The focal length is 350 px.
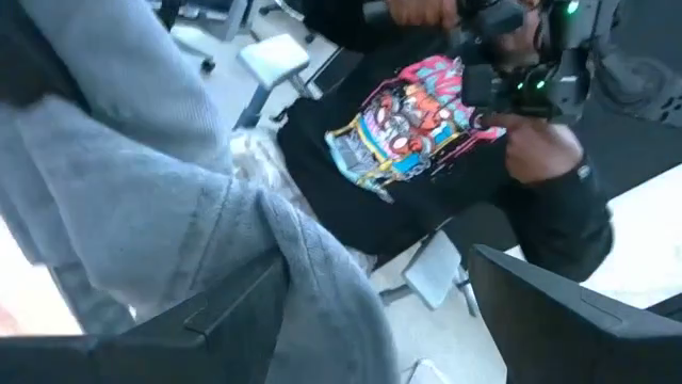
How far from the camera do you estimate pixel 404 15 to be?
47.5cm

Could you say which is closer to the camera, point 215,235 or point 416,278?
point 215,235

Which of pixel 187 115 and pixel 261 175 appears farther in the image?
pixel 261 175

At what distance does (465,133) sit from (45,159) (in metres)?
0.65

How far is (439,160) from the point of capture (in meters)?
0.67

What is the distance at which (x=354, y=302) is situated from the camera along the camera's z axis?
0.328 ft

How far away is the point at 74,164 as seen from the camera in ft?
0.30

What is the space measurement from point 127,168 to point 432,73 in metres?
0.69

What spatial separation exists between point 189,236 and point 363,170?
59.4cm

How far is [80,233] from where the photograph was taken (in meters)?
0.09

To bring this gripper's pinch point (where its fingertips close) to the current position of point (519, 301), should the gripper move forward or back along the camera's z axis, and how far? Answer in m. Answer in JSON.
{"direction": "back", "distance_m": 0.030}

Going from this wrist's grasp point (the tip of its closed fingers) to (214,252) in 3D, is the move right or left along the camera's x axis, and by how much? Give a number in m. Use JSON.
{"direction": "left", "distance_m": 0.046}

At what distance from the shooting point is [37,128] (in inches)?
3.51

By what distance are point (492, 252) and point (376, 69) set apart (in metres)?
0.69

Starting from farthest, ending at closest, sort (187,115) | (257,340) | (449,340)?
(449,340) → (187,115) → (257,340)

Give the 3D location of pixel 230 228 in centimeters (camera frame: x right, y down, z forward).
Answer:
(-3.2, 0.9, 9.6)

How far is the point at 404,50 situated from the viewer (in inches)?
27.55

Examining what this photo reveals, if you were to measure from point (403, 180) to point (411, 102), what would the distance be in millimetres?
160

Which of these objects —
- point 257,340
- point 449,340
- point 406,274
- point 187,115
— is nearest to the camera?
point 257,340

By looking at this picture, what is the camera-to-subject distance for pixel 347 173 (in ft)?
2.22

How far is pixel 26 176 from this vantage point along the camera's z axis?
9.6cm

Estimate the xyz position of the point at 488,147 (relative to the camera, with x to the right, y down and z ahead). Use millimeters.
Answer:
(268, -89, 638)

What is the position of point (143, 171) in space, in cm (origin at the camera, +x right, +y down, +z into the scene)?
(-5.4, -0.7, 9.3)

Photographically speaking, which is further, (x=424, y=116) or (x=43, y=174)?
(x=424, y=116)

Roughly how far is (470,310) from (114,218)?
7.271ft

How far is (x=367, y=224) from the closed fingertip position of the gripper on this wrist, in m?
0.61

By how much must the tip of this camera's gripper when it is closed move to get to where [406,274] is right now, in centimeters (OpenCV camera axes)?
(11.3, 13.6, 56.7)
